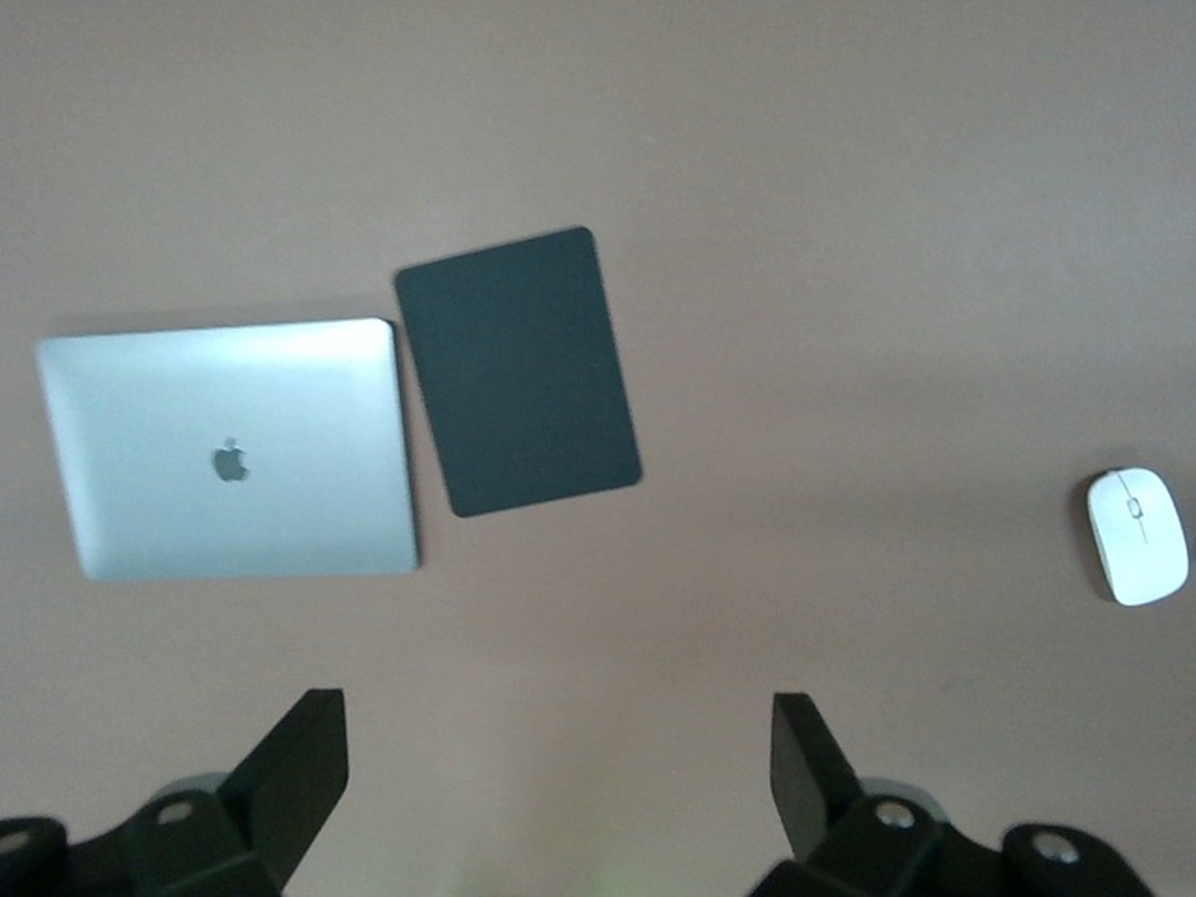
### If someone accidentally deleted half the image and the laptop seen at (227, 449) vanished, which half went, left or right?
left

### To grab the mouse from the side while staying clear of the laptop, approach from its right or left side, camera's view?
right

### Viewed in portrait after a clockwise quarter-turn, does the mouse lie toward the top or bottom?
bottom

